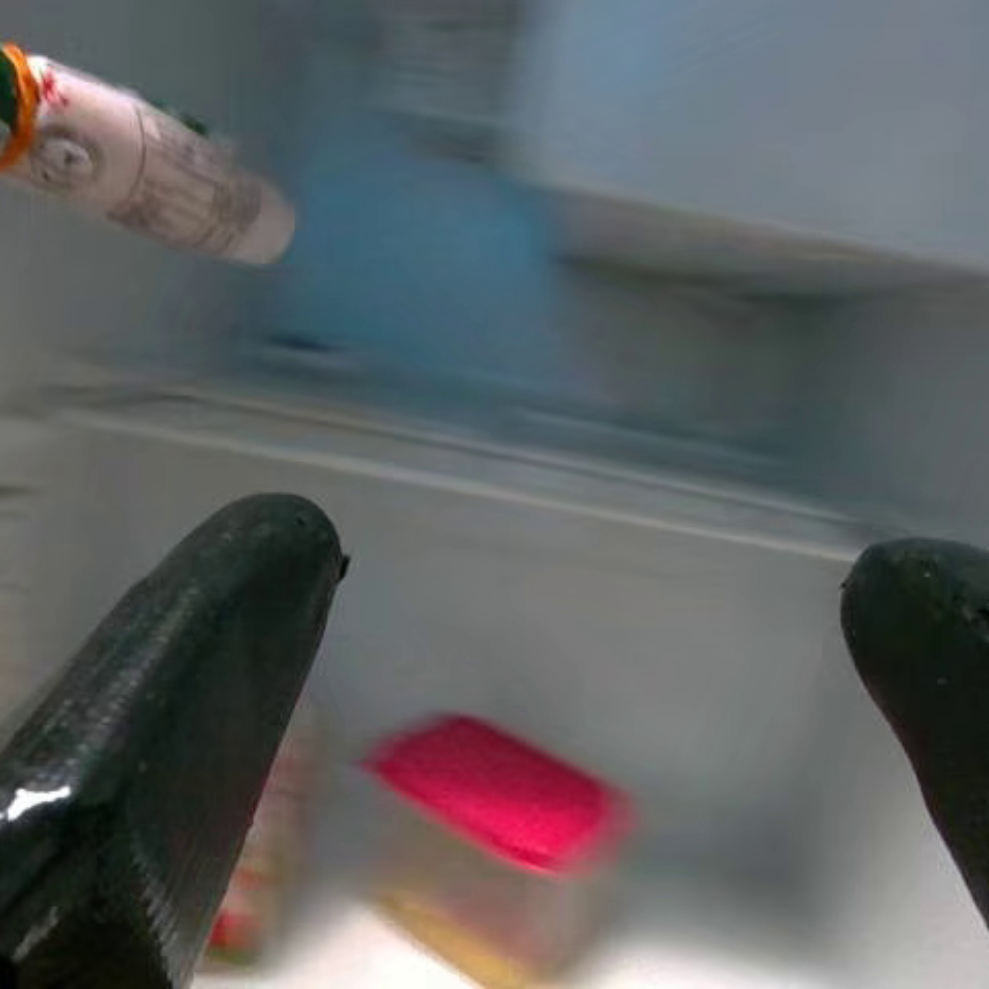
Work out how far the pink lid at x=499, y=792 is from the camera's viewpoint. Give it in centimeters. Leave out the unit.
31.9
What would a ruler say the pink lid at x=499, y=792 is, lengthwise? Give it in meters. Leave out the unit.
0.096
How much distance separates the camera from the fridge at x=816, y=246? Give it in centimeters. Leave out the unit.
28.7
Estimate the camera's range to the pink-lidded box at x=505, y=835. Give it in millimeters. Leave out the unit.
296
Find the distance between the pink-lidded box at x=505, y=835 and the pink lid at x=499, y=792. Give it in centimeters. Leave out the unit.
2.4
